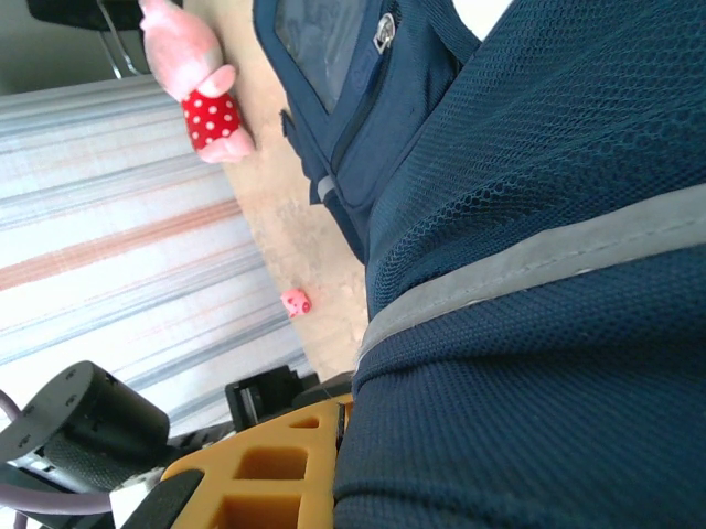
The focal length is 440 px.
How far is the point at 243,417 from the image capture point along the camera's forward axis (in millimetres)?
230

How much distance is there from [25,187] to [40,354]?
25.4 cm

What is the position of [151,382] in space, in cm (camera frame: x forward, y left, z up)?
(67.6, 31.1, -19.0)

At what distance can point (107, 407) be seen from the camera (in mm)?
227

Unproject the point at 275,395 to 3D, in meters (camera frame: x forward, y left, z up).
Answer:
(0.249, 0.043, -0.077)

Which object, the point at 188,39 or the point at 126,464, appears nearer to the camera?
the point at 126,464

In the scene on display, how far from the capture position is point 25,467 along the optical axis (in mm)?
214

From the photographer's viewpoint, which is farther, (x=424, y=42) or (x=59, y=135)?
(x=59, y=135)

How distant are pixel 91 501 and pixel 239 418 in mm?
89

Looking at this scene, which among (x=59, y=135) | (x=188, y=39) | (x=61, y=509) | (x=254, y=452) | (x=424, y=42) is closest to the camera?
(x=254, y=452)

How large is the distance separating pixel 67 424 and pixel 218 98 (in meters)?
0.433

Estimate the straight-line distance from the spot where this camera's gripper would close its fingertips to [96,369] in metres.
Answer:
0.199

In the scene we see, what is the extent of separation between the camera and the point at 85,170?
69.8cm

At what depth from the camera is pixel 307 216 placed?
0.508 meters

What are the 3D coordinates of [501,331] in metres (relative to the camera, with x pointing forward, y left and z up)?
(0.065, -0.023, -0.010)

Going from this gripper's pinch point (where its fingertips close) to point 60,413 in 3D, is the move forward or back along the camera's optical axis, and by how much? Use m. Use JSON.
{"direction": "forward", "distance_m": 0.125}

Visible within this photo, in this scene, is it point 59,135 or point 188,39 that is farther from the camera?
point 59,135

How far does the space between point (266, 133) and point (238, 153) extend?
60 millimetres

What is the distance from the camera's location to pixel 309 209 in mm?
494

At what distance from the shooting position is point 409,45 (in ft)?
0.557

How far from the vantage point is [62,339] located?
0.640 metres

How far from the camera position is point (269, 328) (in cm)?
76.5

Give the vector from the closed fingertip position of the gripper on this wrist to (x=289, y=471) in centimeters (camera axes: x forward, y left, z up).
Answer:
(-2.1, 1.1, -0.1)

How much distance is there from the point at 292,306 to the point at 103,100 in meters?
0.492

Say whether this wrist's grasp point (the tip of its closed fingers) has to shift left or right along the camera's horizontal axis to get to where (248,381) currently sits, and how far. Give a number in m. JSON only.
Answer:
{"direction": "left", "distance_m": 0.057}

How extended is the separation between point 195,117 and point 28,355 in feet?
1.389

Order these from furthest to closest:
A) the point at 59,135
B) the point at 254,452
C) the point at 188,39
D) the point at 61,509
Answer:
the point at 59,135 → the point at 188,39 → the point at 61,509 → the point at 254,452
